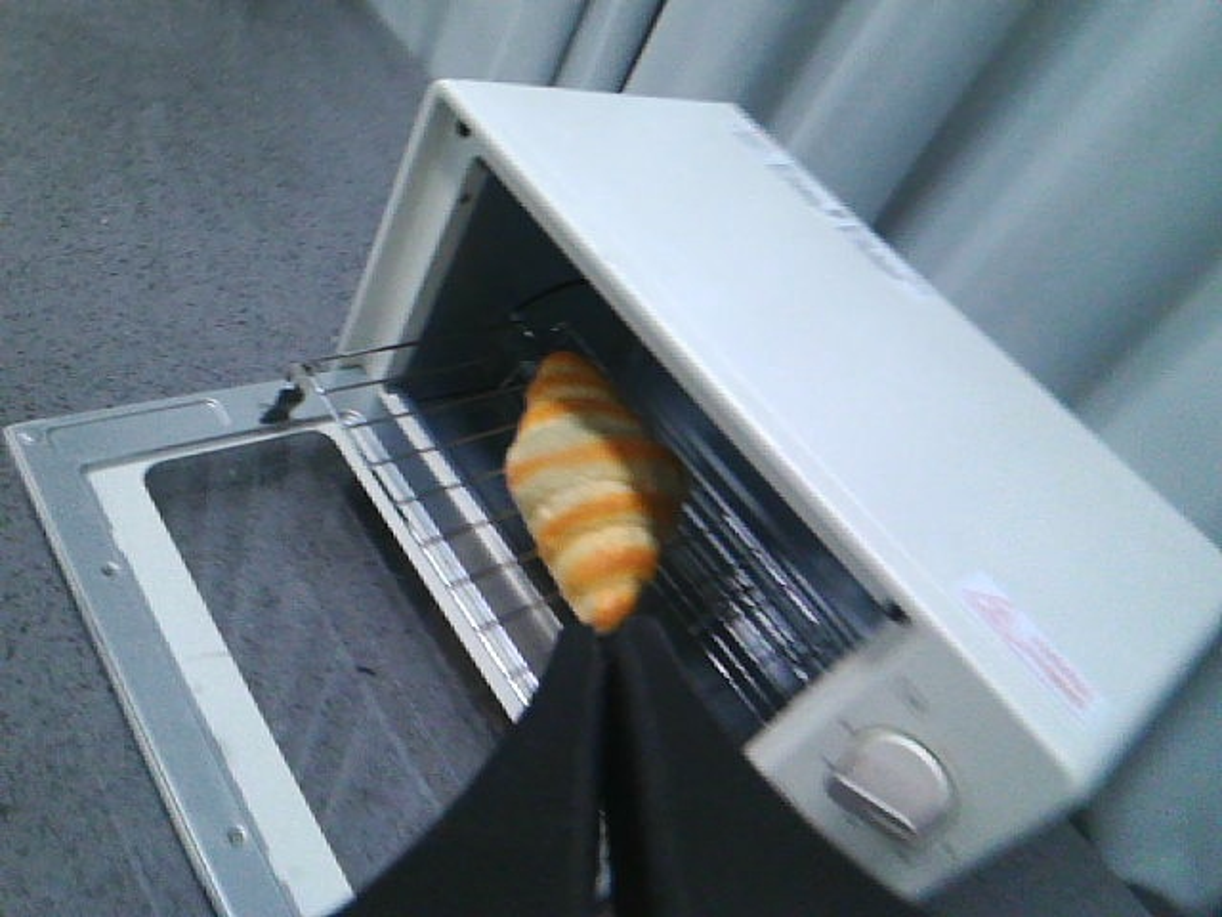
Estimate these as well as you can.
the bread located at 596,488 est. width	9.1 cm
